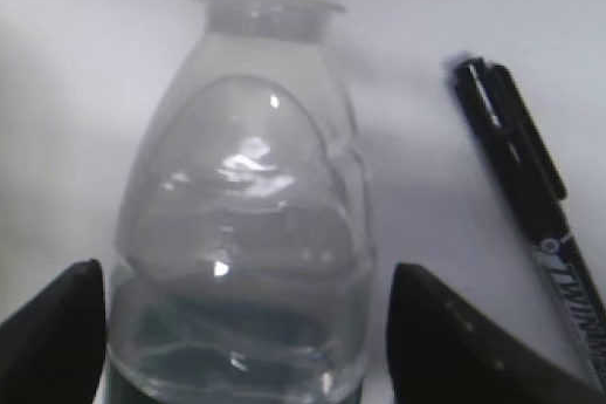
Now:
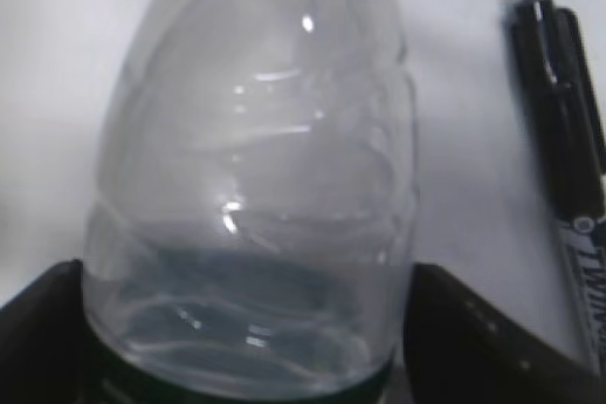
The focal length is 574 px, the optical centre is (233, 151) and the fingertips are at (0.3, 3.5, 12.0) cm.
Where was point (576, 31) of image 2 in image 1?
[511, 84]
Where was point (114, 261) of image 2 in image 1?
[132, 310]
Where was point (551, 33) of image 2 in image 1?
[489, 88]
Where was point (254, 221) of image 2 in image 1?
[246, 277]
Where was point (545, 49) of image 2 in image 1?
[485, 101]
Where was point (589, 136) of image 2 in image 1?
[539, 169]
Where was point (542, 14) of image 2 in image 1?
[477, 74]
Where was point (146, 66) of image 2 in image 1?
[154, 151]
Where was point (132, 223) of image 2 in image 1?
[149, 279]
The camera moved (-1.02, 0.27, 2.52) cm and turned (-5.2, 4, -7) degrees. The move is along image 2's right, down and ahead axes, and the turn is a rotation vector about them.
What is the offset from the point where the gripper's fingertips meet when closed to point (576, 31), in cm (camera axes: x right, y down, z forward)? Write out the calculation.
Match in image 1: (511, 84)
Lens distortion: small
With the camera's turn undone = (511, 84) rotated by (5.2, -4, 7) degrees = (475, 65)
Disparity in x = 475 − 576 = -101 px
Pixels from centre = 475 − 233 = 242 px
Depth = (focal length × move right − pixels from centre × move ahead) ÷ disparity = (574 × (-1.02) − 242 × 2.52) ÷ (-101) = (-585.48 − 609.84) ÷ (-101) = -1195.32 ÷ (-101) = 11.8 cm
Right of the camera = (x − centre x) × depth ÷ focal length = (576 − 233) × 11.8 ÷ 574 = 7.1 cm
Down from the camera = (y − centre y) × depth ÷ focal length = (31 − 151) × 11.8 ÷ 574 = -2.5 cm
From the fingertips = (right, down, depth) − fingertips = (7.1, -2.5, 11.8) − (0.3, 3.5, 12.0) = (6.8, -6.0, -0.2) cm
Between the fingers? no
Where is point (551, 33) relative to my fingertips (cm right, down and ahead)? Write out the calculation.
Match in image 1: (489, 88)
Lens distortion: small
With the camera's turn undone = (489, 88) rotated by (5.2, -4, 7) degrees = (454, 66)
Disparity in x = 454 − 551 = -97 px
Pixels from centre = 454 − 233 = 221 px
Depth = (focal length × move right − pixels from centre × move ahead) ÷ disparity = (574 × (-1.02) − 221 × 2.52) ÷ (-97) = (-585.48 − 556.92) ÷ (-97) = -1142.4 ÷ (-97) = 11.8 cm
Right of the camera = (x − centre x) × depth ÷ focal length = (551 − 233) × 11.8 ÷ 574 = 6.5 cm
Down from the camera = (y − centre y) × depth ÷ focal length = (33 − 151) × 11.8 ÷ 574 = -2.4 cm
From the fingertips = (right, down, depth) − fingertips = (6.5, -2.4, 11.8) − (0.3, 3.5, 12.0) = (6.2, -5.9, -0.2) cm
Between the fingers? no
